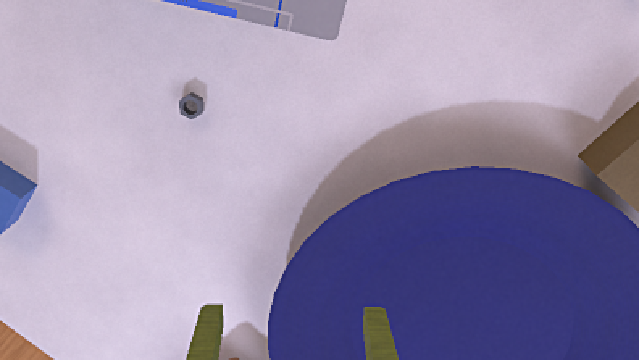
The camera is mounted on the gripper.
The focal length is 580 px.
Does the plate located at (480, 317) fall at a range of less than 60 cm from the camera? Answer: yes
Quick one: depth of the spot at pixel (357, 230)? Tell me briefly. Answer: 25.5 cm or so.
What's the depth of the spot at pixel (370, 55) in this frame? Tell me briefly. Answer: 23.8 cm, roughly.
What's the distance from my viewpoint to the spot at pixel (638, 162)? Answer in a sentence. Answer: The camera is 22.7 cm from the spot at pixel (638, 162).
